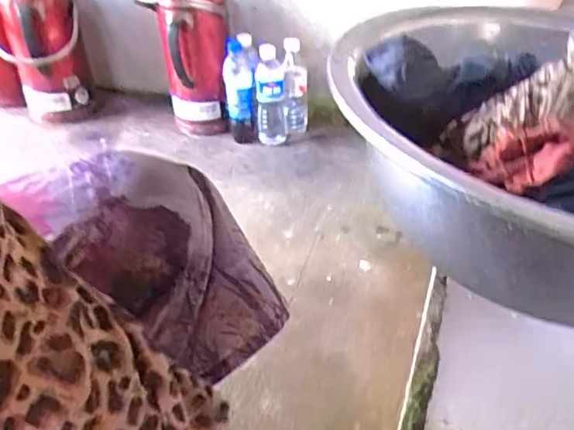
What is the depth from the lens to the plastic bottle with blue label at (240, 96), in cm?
127.8
